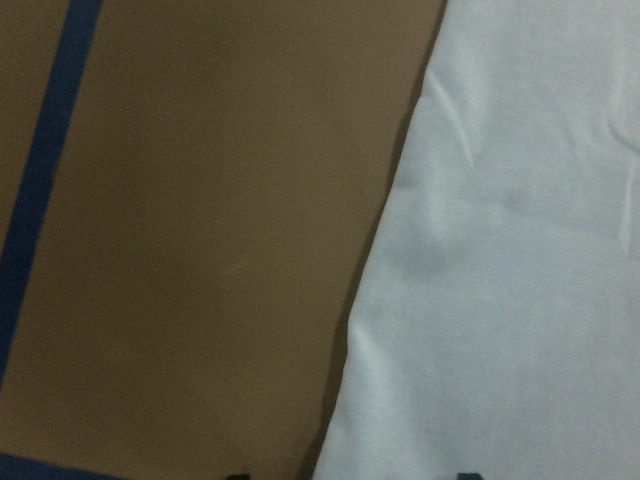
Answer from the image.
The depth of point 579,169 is 161 mm.
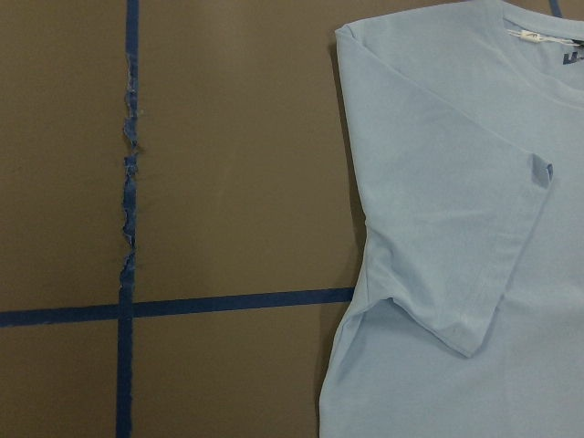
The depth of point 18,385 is 266 mm.
